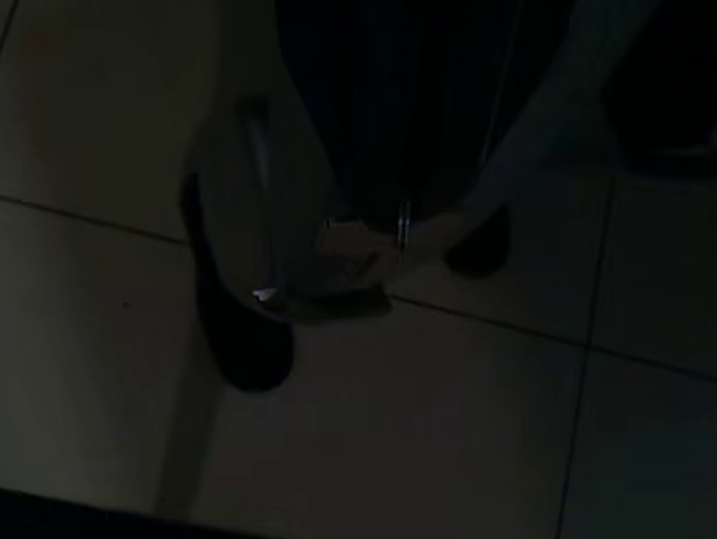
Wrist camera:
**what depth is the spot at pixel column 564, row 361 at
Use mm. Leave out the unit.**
668

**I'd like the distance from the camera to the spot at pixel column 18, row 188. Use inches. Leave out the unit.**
23.2

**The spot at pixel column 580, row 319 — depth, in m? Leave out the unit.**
0.677

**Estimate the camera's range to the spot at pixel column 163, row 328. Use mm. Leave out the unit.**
595

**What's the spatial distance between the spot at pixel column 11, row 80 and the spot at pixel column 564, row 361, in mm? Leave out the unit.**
548

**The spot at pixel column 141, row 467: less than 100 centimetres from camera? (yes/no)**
Yes

